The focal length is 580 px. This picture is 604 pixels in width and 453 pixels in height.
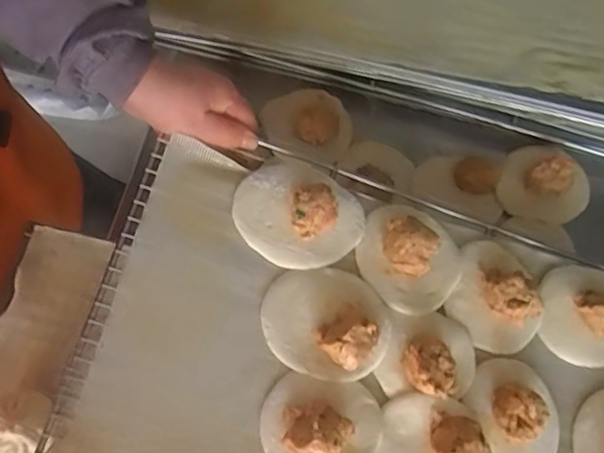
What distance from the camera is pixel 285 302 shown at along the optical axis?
45.7 centimetres

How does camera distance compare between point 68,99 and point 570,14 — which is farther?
point 68,99

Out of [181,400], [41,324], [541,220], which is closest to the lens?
[181,400]

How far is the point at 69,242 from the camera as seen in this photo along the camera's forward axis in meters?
0.52

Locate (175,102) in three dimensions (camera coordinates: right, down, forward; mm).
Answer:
(-99, -97, 448)

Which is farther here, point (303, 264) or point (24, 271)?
point (24, 271)

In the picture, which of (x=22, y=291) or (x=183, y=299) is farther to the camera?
(x=22, y=291)

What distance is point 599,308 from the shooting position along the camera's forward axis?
48.0cm

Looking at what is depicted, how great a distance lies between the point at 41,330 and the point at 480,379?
37.3 centimetres

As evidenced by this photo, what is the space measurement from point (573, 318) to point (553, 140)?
0.20 metres

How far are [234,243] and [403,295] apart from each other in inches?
5.67

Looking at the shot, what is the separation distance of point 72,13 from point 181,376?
274mm

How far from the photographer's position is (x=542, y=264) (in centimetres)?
51.5

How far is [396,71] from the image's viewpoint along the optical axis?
576 mm

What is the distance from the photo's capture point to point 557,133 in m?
0.59

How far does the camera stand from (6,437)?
1.423ft

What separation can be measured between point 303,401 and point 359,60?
0.34 meters

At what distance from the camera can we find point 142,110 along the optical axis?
44.7 centimetres

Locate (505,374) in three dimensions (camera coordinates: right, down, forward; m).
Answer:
(0.166, 0.121, 0.476)

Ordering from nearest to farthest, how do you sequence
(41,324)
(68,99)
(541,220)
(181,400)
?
(181,400)
(41,324)
(541,220)
(68,99)

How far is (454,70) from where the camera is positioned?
56.2 centimetres

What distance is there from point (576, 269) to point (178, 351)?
0.35m

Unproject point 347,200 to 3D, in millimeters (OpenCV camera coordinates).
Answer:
(37, -21, 480)
